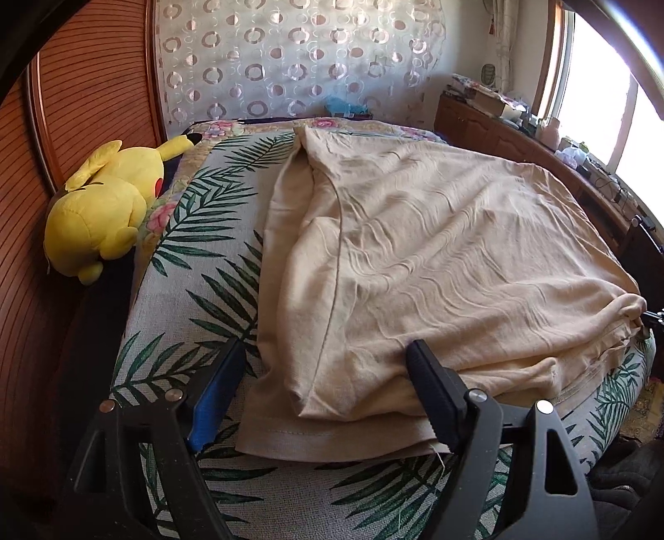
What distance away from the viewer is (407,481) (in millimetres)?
79

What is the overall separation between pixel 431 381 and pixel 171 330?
124mm

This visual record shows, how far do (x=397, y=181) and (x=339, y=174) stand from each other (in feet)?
0.161

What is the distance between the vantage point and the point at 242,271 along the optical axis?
0.147 meters

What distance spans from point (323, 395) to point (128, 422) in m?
0.072

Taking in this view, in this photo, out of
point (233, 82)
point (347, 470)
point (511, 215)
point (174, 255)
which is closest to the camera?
point (347, 470)

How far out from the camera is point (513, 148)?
1.111m

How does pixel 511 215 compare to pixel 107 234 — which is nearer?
pixel 511 215

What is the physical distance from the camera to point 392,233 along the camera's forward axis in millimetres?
156

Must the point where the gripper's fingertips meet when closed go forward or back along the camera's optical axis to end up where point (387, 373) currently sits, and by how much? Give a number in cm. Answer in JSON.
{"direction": "back", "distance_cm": 3.3}

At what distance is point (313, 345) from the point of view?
101 mm

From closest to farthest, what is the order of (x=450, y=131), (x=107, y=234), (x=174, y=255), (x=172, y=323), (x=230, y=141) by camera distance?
(x=172, y=323)
(x=174, y=255)
(x=230, y=141)
(x=107, y=234)
(x=450, y=131)

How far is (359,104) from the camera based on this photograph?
1624 millimetres

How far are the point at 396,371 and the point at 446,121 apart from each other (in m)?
2.265

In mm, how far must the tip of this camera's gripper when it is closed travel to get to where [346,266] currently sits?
43

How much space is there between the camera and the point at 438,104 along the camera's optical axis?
1.658 meters

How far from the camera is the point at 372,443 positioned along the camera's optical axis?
0.283ft

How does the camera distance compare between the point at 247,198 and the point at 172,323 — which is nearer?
the point at 172,323

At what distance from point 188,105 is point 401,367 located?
6.855 feet

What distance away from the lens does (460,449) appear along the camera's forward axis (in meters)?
0.054

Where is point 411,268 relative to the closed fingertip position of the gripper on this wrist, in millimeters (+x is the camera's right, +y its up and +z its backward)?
(48, 41, -7)

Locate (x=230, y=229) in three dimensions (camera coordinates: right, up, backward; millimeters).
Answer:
(-67, 34, -170)

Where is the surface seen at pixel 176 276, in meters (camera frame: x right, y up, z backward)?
(-0.092, 0.001, -0.139)

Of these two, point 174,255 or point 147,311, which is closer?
point 147,311

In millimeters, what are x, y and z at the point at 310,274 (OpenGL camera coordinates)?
(-7, 2, -126)

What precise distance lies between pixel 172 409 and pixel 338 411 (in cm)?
6.0

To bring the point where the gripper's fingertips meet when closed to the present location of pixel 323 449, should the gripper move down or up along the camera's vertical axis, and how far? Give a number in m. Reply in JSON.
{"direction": "down", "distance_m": 0.032}
